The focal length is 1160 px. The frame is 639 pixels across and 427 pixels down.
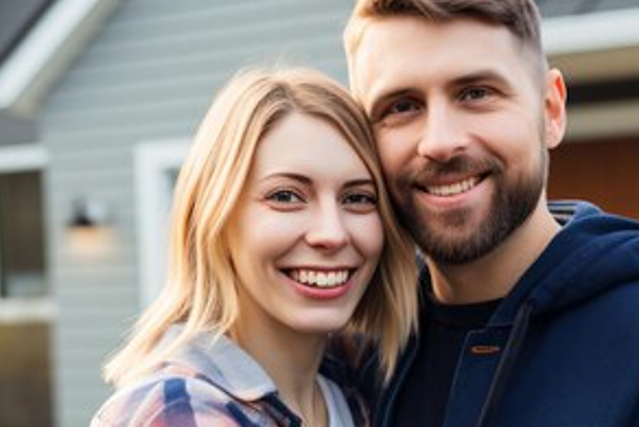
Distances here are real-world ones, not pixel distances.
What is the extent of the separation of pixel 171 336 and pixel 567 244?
57 cm

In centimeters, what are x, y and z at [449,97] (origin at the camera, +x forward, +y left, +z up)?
(169, -19, 17)

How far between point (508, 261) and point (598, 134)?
659cm

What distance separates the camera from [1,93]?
816cm

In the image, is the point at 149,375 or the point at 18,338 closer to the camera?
the point at 149,375

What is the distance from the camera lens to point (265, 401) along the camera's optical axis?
1.53 m

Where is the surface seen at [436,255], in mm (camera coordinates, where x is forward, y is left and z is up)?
(1712, -173, -61)

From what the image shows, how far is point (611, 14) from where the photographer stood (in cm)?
646

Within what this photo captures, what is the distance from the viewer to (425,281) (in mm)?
1908

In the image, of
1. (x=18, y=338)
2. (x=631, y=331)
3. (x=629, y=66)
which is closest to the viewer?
(x=631, y=331)

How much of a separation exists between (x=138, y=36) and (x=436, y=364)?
6.69 metres

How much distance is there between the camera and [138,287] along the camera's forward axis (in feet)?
27.4

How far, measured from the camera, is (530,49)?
5.65 ft

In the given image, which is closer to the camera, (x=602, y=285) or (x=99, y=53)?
(x=602, y=285)

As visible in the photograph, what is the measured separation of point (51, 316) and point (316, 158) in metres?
9.54

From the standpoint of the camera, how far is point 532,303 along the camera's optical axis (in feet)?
5.22

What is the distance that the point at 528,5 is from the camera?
67.7 inches

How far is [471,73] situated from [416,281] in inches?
13.8

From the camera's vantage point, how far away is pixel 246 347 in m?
1.70

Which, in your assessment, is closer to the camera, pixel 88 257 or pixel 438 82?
pixel 438 82

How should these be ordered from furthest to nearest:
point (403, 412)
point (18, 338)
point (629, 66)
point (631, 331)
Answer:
point (18, 338) > point (629, 66) > point (403, 412) > point (631, 331)

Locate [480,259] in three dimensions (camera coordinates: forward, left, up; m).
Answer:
(1.72, -0.24, -0.07)

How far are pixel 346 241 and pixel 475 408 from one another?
298 millimetres
